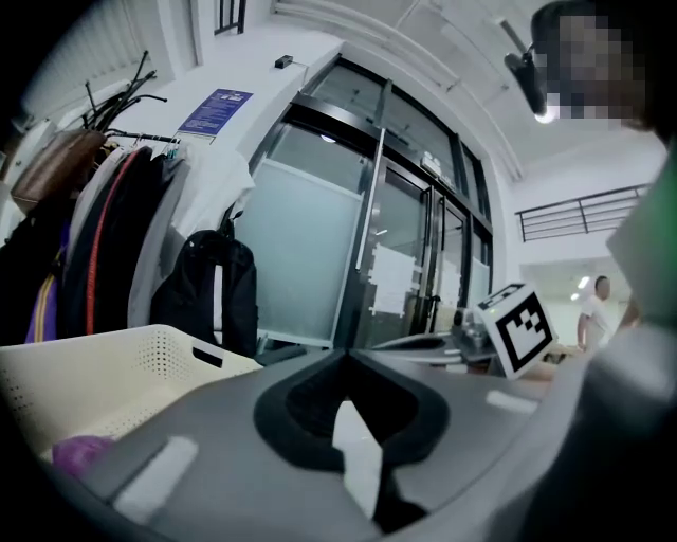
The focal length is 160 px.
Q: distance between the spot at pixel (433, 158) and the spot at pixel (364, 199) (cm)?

122.7 centimeters

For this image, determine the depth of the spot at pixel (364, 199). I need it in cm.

127.2 centimeters

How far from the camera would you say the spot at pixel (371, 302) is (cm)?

124.7 centimeters

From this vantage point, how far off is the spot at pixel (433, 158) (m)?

1.553 meters

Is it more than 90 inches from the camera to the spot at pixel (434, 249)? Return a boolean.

False

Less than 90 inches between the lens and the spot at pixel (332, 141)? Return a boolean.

True

